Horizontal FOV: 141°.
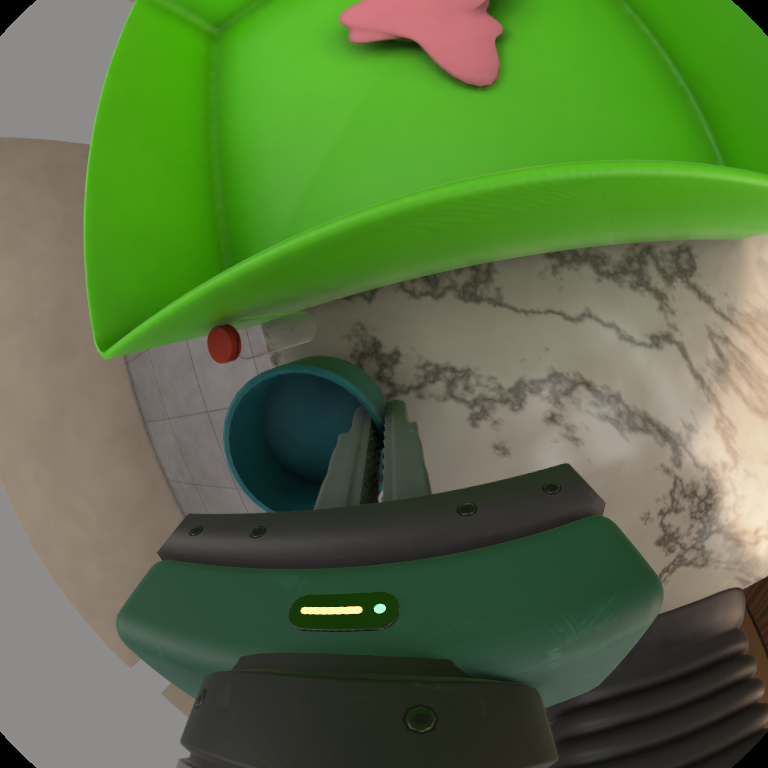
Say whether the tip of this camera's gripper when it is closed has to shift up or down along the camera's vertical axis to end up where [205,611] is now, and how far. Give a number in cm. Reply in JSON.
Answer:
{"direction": "down", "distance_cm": 2.1}

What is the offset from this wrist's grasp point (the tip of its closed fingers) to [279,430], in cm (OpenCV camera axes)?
(-7.4, 1.1, 2.7)

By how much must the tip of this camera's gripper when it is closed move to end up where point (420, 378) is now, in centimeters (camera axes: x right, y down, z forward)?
(2.6, -2.6, 3.5)

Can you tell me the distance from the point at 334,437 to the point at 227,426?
76 mm

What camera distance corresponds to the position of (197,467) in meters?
1.796

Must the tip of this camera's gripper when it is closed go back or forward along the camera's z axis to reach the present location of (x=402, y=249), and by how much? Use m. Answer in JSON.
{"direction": "back", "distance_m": 0.082}

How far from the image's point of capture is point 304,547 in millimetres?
60

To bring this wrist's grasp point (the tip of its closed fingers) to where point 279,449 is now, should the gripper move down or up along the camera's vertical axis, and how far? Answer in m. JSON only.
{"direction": "down", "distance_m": 0.025}

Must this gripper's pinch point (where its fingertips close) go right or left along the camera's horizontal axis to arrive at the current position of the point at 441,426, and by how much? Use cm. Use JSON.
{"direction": "right", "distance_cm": 4.2}

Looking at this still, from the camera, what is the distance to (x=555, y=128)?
0.136 meters

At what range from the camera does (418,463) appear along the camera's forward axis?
0.107 metres

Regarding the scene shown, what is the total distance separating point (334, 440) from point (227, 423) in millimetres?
77

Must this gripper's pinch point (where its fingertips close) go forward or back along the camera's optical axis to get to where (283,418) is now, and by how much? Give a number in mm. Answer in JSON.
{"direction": "forward", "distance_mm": 26}

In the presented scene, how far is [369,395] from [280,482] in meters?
0.094

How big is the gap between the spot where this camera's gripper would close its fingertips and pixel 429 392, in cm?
5.1

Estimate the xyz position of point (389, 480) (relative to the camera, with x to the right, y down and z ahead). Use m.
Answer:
(0.002, 0.032, 0.101)

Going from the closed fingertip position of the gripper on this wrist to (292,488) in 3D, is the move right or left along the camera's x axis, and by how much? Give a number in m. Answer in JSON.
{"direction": "left", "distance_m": 0.062}

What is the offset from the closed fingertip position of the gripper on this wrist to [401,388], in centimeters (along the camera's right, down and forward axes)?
(1.3, -1.9, 4.2)

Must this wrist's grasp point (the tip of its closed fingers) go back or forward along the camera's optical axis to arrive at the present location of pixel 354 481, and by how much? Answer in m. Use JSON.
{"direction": "back", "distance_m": 0.080}

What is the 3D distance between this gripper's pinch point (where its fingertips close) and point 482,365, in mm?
77
